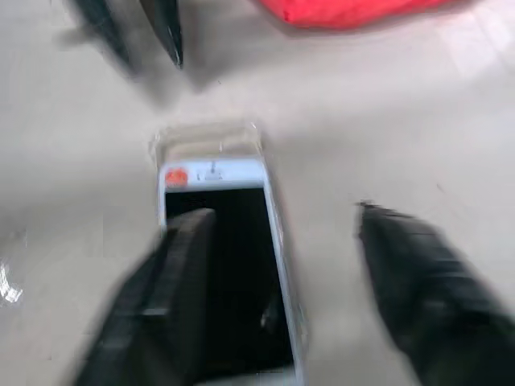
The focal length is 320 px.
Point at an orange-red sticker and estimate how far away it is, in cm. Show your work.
Pixel: (175, 177)
Endpoints: (165, 176), (187, 176)
Apparent span = 187 - 165 = 22 px
Real span ≈ 1.2 cm
Depth = focal length · real span / apparent span = 320 · 1.2 / 22 = 17.5 cm
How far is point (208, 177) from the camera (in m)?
0.163
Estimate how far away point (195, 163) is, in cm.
16.7
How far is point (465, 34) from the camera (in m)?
0.233
